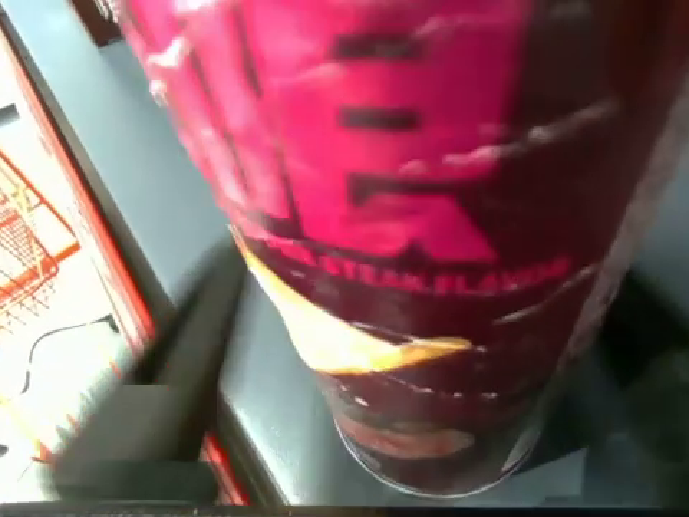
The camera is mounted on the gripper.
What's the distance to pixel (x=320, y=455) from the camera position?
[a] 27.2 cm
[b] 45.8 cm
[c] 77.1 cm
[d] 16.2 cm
[d] 16.2 cm
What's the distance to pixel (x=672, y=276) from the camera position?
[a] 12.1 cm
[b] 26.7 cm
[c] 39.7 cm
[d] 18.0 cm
[d] 18.0 cm
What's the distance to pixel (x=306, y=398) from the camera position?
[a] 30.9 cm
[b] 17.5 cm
[b] 17.5 cm
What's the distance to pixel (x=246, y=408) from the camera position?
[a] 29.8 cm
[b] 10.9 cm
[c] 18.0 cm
[c] 18.0 cm
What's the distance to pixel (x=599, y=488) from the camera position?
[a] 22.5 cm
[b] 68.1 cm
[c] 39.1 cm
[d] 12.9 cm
[d] 12.9 cm
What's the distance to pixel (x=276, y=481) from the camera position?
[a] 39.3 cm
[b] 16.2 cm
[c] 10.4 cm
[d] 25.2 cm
[b] 16.2 cm
